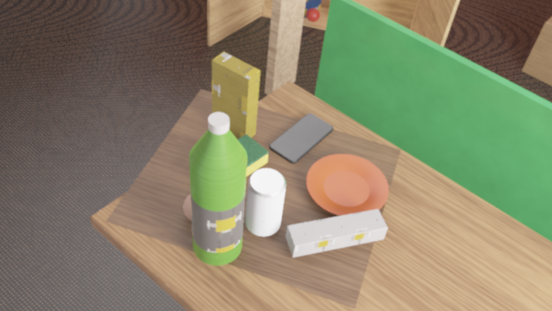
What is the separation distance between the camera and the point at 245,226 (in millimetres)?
1084

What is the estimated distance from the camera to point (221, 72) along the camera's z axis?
3.752 feet

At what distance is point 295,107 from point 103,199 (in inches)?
42.37

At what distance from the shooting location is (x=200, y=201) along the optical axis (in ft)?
2.965

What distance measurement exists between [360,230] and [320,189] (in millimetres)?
135

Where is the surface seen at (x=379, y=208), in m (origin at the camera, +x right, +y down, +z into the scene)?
(0.200, 0.103, 1.117)

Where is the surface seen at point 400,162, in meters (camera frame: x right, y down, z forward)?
(0.268, 0.014, 1.232)

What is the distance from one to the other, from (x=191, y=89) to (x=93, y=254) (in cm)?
90.7

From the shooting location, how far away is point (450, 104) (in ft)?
4.213

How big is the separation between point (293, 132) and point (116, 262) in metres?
0.985

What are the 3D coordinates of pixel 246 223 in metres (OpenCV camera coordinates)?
(-0.055, 0.127, 1.078)

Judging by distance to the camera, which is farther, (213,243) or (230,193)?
(213,243)

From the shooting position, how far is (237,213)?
3.082 ft

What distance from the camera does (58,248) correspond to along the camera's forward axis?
6.458ft

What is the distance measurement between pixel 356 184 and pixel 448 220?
193 millimetres

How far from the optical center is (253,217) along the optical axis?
3.394 feet

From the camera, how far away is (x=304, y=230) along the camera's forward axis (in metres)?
1.043

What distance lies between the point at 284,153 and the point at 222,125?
0.404m

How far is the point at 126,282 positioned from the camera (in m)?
1.899
